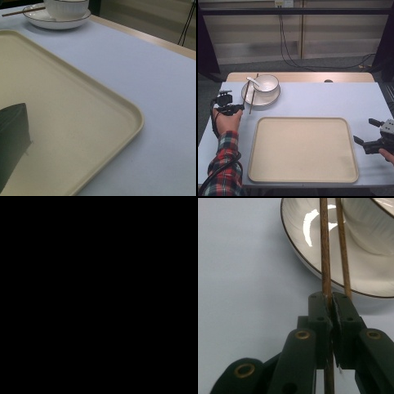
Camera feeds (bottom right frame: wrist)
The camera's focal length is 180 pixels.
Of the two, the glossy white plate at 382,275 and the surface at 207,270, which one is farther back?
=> the glossy white plate at 382,275
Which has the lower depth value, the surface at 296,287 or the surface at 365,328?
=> the surface at 365,328
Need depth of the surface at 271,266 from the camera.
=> approx. 18.2 centimetres
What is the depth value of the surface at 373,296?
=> approx. 15.2 centimetres
